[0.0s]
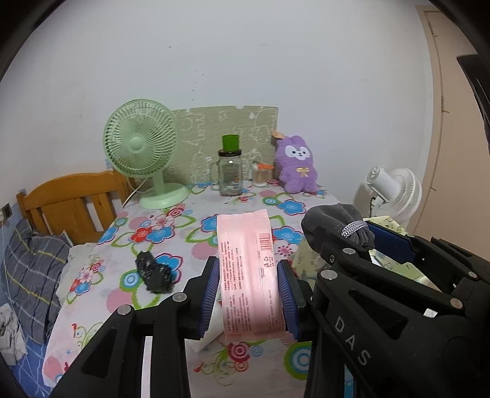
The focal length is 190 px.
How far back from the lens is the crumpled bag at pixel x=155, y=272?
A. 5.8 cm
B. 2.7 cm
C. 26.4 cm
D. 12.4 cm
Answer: C
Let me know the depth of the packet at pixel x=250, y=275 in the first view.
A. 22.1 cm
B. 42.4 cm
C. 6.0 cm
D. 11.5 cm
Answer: D
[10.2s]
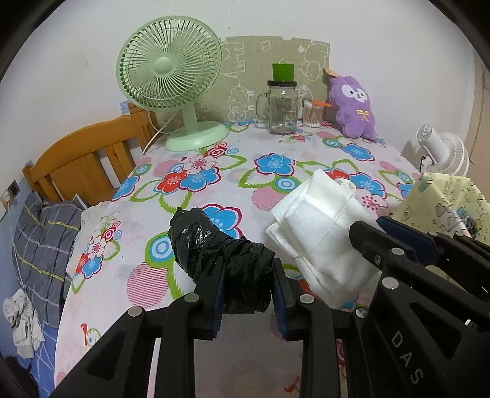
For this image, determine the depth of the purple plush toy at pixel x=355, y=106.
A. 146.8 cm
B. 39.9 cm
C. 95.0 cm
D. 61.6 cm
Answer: B
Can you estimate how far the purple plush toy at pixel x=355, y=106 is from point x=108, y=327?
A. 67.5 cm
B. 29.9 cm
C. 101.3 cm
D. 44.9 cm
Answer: A
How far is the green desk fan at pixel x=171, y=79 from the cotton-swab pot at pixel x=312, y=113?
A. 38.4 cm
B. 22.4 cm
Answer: A
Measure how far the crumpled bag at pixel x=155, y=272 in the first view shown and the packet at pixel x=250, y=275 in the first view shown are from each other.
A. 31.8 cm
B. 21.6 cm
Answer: B
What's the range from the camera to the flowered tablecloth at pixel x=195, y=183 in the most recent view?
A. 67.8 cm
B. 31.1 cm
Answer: B
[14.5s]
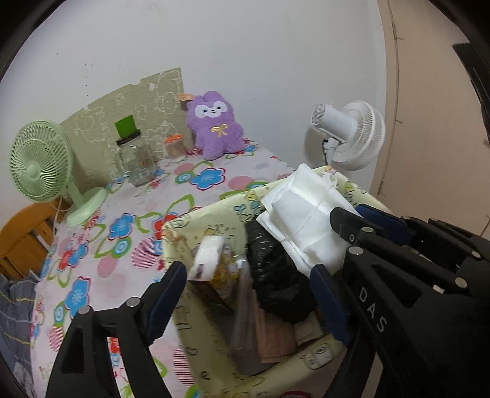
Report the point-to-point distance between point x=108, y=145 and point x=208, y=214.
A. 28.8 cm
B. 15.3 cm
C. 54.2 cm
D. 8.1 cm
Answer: C
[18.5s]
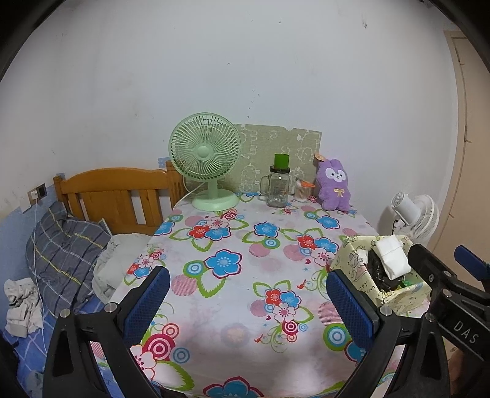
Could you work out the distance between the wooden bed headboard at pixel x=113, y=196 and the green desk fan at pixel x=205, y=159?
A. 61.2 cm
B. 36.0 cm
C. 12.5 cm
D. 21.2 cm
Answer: A
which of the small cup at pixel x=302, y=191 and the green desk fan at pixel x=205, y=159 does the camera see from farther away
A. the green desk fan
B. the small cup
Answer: B
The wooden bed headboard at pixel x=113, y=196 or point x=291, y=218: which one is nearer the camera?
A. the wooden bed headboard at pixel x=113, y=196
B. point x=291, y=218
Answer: B
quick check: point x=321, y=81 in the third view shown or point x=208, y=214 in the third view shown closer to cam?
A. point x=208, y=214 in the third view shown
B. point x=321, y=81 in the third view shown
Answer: A
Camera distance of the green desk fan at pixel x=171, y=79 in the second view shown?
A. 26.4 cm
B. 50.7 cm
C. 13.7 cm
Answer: A
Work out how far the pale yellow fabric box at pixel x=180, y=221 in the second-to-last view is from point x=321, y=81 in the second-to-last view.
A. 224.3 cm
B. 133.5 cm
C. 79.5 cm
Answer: C
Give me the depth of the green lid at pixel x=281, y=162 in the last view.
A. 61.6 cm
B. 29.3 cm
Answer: A
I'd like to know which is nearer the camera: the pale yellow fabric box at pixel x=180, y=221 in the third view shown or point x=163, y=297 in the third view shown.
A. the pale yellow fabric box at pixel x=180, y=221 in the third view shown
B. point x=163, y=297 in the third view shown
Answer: B
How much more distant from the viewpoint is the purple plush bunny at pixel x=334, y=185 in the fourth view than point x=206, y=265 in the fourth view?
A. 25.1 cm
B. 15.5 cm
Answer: A
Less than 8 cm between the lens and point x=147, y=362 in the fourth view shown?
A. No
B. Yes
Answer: A
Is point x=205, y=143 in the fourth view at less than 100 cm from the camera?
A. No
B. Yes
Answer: B
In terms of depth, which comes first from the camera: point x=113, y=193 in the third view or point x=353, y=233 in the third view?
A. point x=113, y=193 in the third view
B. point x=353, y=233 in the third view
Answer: B
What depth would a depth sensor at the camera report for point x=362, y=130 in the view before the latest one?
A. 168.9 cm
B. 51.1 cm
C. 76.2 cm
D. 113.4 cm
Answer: B
